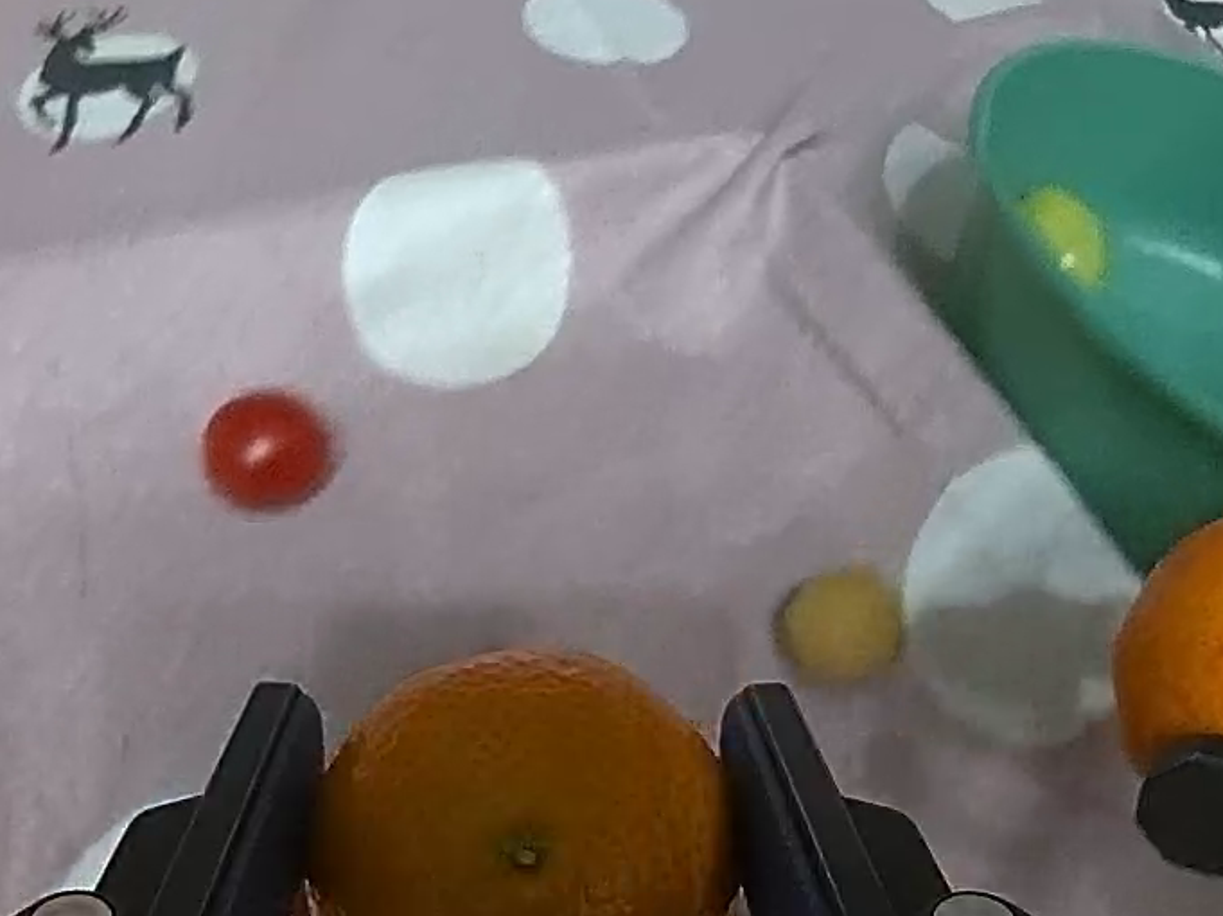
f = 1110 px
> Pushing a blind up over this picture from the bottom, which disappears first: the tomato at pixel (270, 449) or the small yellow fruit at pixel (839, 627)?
the small yellow fruit
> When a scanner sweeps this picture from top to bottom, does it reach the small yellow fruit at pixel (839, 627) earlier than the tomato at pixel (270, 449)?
no
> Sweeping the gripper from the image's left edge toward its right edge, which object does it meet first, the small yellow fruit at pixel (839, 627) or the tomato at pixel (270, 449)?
the tomato
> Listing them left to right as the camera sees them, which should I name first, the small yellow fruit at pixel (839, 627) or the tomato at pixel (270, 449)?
the tomato
